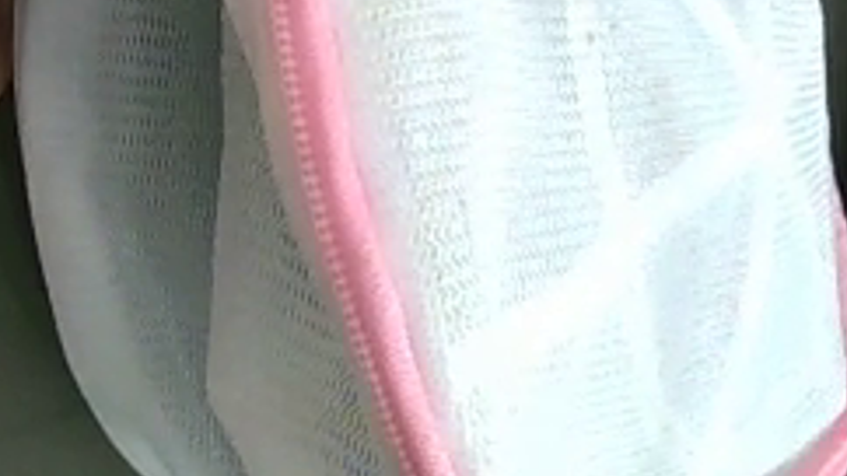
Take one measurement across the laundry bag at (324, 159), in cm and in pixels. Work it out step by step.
Actual span ≈ 12.2 cm
Endpoints: (37, 210), (824, 73)
Span in the image = √((824 − 37)² + (210 − 73)²) = 799 px
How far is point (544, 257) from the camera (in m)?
0.15
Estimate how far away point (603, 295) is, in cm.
16.3
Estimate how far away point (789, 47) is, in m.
0.21
